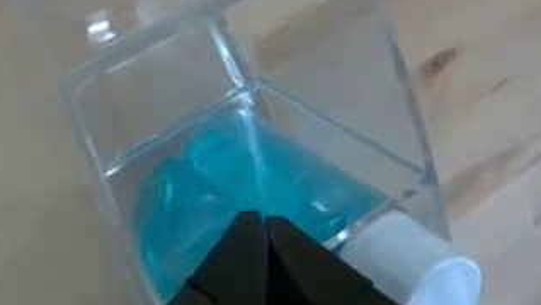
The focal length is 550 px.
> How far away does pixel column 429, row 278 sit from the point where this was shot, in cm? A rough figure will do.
11 cm.
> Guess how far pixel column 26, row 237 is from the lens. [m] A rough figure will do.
0.16 m.
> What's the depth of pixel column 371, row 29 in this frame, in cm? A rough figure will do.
20 cm.
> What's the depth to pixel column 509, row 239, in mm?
298 mm.
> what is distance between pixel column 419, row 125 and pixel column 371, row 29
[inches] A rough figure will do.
2 in.
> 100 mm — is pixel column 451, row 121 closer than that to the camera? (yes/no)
No.
